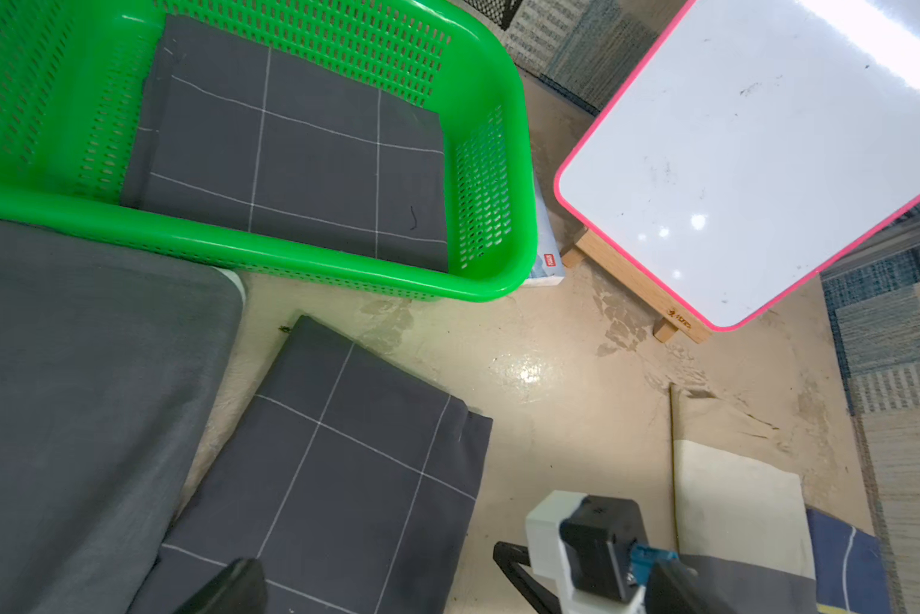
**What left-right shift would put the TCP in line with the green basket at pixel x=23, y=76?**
27.9 centimeters to the left

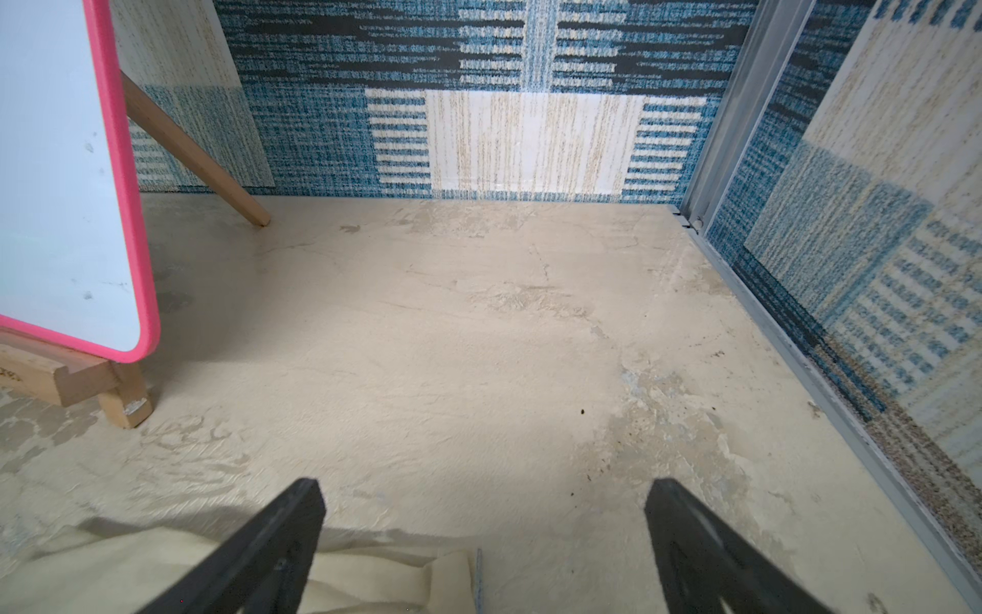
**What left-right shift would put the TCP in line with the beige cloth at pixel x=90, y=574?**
18.3 centimeters to the left

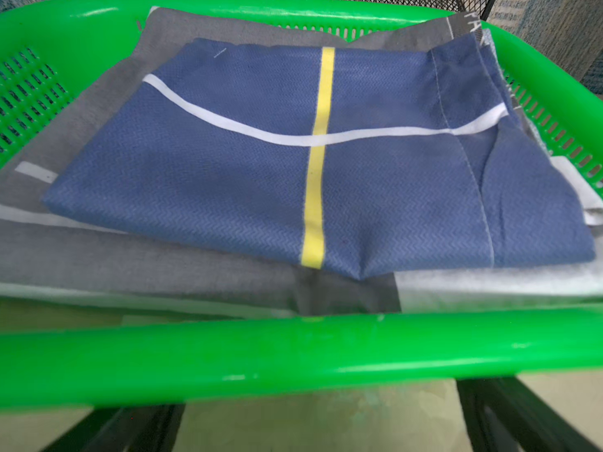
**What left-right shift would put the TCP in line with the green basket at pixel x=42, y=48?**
18.1 centimeters to the left

